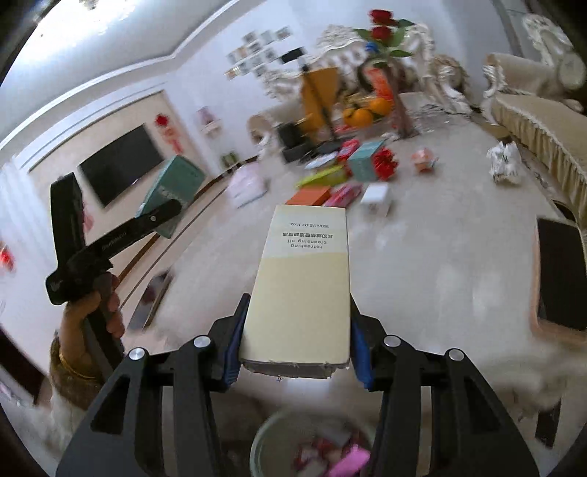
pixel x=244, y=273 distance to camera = 32.9 centimeters.
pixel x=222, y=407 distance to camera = 16.7 centimeters.
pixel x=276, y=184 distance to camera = 59.0 centimeters.
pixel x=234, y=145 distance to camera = 341.0 centimeters.
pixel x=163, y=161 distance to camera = 282.9 centimeters.
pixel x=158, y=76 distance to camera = 247.0 centimeters.
